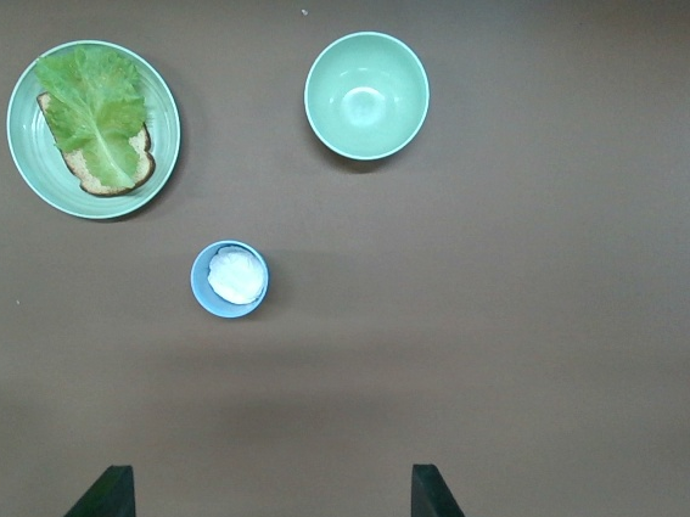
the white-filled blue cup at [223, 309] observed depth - 20.5 inches
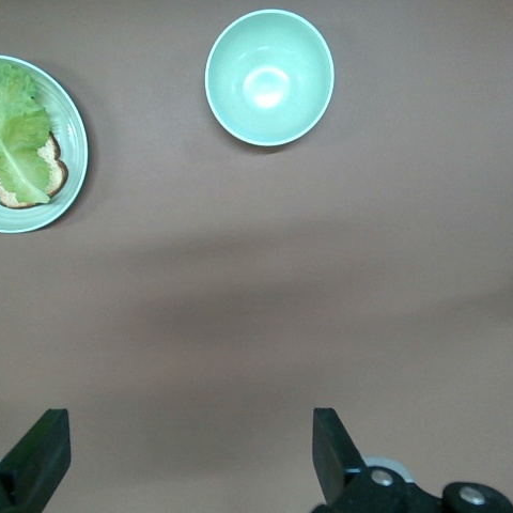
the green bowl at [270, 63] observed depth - 18.2 inches
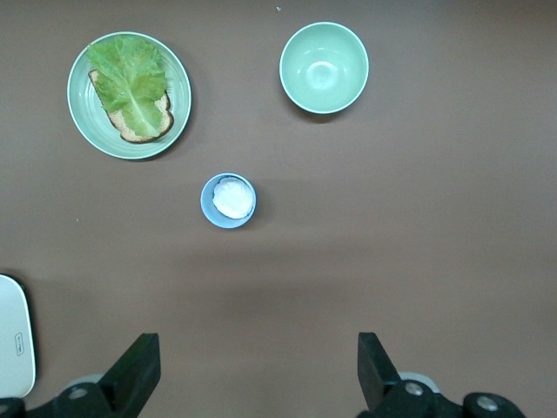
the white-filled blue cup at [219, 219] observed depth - 20.5 inches
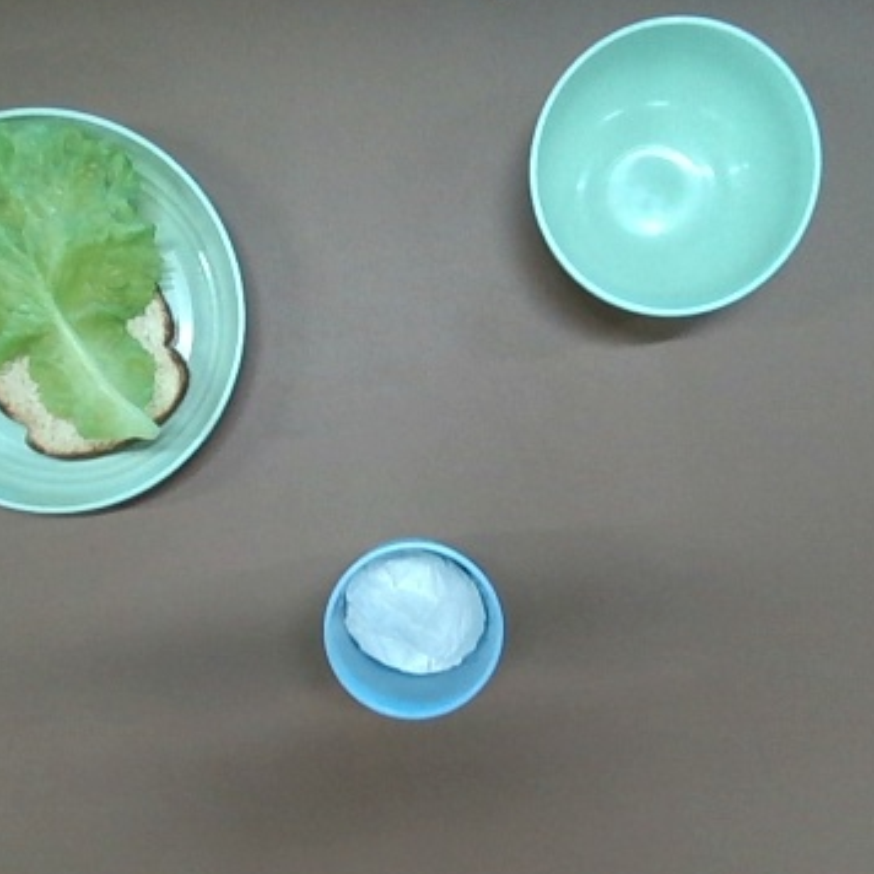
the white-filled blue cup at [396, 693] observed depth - 17.7 inches
